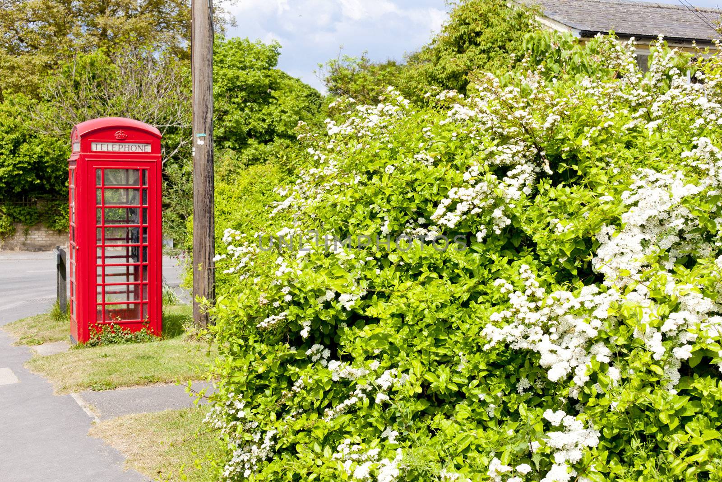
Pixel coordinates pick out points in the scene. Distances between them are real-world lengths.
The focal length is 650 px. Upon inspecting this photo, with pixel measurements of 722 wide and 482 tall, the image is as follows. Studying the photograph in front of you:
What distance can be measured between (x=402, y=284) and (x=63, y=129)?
23.4 metres

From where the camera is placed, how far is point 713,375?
2.84 m

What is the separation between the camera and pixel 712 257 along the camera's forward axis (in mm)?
3043

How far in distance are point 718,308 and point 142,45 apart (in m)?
28.4

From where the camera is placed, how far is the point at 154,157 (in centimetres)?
865

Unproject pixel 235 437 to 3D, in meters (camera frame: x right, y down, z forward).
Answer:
(-0.78, 1.21, 4.04)

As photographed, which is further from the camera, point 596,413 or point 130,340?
point 130,340

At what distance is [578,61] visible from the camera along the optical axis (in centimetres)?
709

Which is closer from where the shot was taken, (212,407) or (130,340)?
(212,407)

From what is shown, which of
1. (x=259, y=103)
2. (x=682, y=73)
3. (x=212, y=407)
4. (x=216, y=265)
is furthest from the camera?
(x=259, y=103)

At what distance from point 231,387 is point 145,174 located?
5.43 metres

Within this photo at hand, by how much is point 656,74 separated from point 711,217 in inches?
137

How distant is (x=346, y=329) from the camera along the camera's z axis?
361 centimetres

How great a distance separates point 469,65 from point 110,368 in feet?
55.5

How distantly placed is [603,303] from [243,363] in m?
1.98

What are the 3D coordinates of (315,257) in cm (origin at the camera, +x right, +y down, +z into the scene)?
(-27, 10, 389)

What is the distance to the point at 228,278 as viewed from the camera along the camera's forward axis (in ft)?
29.1

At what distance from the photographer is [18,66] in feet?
99.3

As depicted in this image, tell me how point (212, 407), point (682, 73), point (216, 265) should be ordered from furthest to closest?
point (216, 265) > point (682, 73) > point (212, 407)

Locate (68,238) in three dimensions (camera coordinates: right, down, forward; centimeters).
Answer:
(-1264, -12, 2825)

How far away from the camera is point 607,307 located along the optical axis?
9.36 feet

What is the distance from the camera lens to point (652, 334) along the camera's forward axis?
9.04 ft
